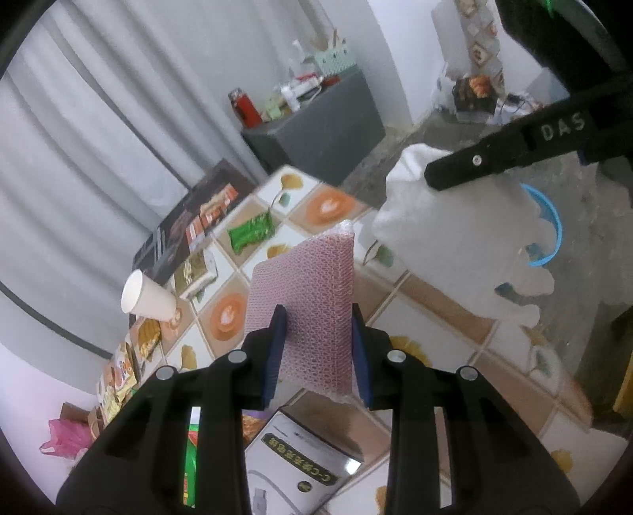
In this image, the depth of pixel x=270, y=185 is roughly 40.4 centimeters.
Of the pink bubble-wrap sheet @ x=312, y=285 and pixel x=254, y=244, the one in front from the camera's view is the pink bubble-wrap sheet @ x=312, y=285.
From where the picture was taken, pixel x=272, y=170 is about 109.1 centimeters away.
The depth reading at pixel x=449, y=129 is 97.8 centimeters.
